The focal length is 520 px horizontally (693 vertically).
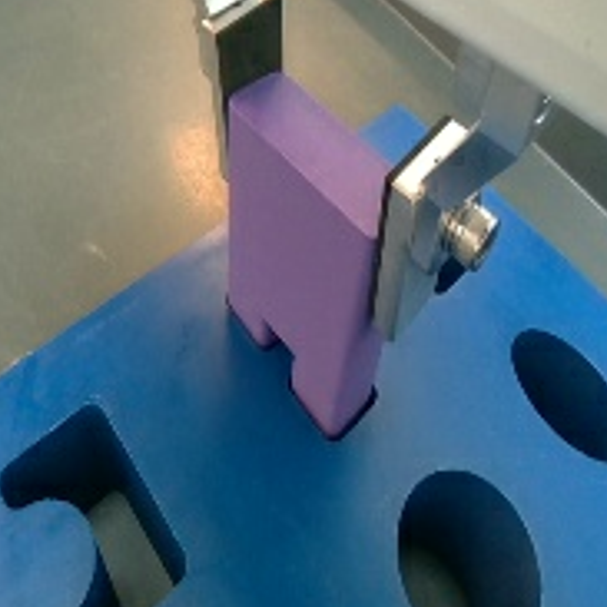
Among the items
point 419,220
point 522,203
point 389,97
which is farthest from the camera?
point 389,97

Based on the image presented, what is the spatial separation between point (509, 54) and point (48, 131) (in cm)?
26.9

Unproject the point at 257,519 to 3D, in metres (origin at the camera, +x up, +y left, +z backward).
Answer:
(-0.045, 0.013, -0.143)

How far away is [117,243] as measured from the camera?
0.818 ft

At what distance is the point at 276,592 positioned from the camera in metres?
0.135

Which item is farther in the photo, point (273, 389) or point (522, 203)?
point (522, 203)

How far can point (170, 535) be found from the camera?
14.2cm

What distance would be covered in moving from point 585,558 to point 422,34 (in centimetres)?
30.8

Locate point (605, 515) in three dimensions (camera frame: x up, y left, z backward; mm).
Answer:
(-50, -94, -160)

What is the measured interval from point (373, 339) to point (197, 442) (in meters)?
0.056

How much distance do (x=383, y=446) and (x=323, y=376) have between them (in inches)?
1.10

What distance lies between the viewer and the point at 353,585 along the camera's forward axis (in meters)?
0.139

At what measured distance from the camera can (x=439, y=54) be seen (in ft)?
1.221

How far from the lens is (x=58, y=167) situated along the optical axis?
268 mm

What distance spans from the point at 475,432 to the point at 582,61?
115mm

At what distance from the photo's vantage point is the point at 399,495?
153mm

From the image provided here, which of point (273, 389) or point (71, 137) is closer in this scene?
point (273, 389)

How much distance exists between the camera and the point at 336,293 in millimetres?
131

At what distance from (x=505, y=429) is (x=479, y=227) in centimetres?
8.2

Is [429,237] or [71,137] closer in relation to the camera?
[429,237]

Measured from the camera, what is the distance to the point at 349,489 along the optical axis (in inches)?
5.97

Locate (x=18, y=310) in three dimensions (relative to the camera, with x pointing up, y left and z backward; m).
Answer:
(-0.002, 0.125, -0.224)

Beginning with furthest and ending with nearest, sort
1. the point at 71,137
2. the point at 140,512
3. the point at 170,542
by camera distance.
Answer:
1. the point at 71,137
2. the point at 140,512
3. the point at 170,542
